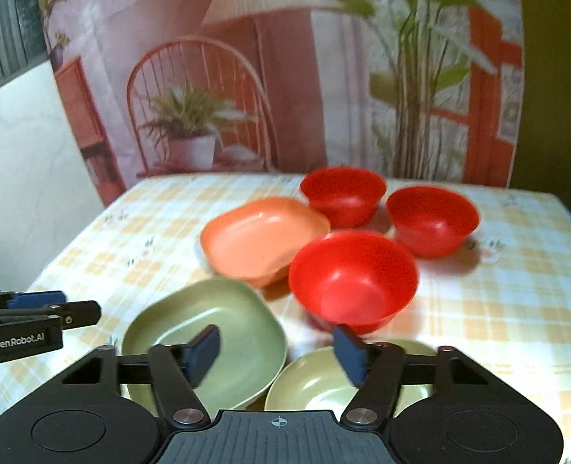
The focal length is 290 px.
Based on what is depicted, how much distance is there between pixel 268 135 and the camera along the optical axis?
617mm

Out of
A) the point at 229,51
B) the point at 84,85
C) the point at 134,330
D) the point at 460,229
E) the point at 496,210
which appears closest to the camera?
the point at 134,330

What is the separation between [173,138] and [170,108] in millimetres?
84

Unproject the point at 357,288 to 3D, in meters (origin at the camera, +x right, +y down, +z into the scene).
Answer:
(0.074, 0.057, 0.290)

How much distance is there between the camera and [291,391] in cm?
20.0

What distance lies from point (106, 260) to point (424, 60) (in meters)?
0.628

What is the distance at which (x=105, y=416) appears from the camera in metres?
0.045

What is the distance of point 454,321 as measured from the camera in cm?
24.2

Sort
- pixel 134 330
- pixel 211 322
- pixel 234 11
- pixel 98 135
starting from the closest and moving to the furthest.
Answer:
pixel 134 330, pixel 211 322, pixel 234 11, pixel 98 135

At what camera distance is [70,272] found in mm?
396

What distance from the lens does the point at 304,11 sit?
1.384 ft

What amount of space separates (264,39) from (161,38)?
25.3 centimetres

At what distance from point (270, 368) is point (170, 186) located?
48.5 cm

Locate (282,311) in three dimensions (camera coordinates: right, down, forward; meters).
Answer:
(-0.003, 0.080, 0.289)

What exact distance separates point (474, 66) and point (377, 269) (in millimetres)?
414

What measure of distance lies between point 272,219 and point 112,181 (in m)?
0.756

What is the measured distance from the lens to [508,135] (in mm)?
411

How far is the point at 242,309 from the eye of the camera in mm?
283

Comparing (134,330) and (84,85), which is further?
(84,85)

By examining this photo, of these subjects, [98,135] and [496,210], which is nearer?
[496,210]

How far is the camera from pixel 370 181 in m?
0.404

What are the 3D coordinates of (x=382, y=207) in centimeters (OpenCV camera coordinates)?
(14.0, -3.7, 41.3)

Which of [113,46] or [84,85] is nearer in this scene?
[113,46]
